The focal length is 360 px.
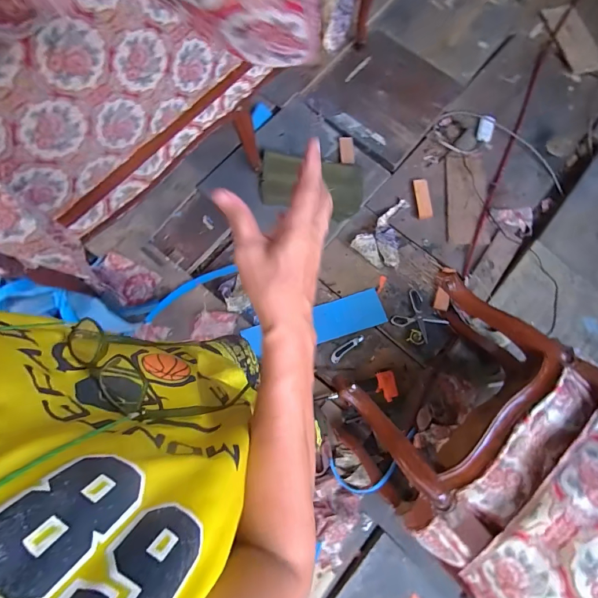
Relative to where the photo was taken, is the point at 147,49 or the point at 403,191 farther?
the point at 403,191

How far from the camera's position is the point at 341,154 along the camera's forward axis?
4.917 ft

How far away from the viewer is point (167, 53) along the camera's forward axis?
0.847 m

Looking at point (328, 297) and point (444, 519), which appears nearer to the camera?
point (444, 519)

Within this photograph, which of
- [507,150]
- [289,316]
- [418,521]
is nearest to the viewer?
[289,316]

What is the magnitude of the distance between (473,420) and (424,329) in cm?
35.6

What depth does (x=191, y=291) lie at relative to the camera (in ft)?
4.512

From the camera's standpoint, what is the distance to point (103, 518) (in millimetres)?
186

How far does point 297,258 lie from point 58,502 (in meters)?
0.223

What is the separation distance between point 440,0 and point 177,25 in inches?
62.05

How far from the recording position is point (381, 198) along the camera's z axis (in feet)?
4.880

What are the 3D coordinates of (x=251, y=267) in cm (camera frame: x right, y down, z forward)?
(-4.0, -2.9, 32.1)

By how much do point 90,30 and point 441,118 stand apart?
1408mm

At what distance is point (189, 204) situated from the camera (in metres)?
1.554

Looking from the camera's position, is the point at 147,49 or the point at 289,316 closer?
the point at 289,316

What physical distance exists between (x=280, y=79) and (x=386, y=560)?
6.253ft

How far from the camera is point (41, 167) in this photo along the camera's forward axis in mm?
808

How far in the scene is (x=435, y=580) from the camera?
1.136 m

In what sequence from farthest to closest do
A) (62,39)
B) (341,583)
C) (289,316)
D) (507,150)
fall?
(507,150)
(341,583)
(62,39)
(289,316)

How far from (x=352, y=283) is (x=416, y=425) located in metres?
0.577

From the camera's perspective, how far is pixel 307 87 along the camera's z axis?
1603 mm

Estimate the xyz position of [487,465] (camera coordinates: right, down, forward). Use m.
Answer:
(0.368, 0.321, 0.661)

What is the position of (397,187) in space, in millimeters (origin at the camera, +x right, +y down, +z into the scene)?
(441, -492, 1499)
